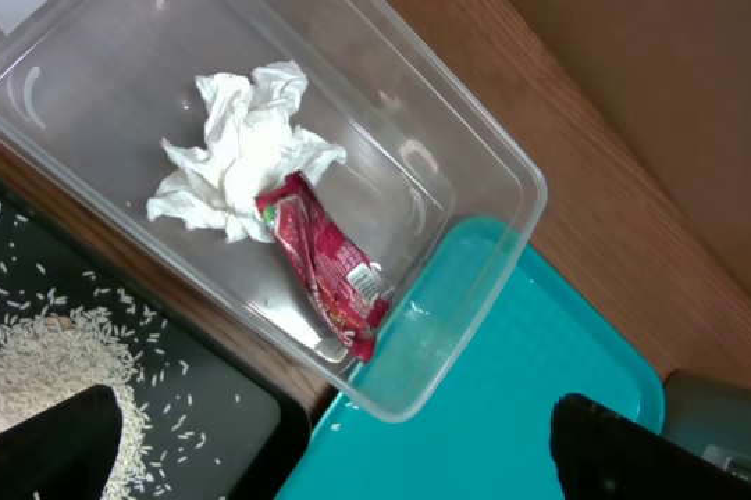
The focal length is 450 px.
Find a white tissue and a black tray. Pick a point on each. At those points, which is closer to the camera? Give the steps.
White tissue: pixel (257, 150), depth: about 27.5 cm
Black tray: pixel (255, 428), depth: about 31.6 cm
Comparison: 27.5 < 31.6
Answer: white tissue
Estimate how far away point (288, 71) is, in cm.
30.5
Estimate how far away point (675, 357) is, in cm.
47.8
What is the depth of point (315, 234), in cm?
29.3
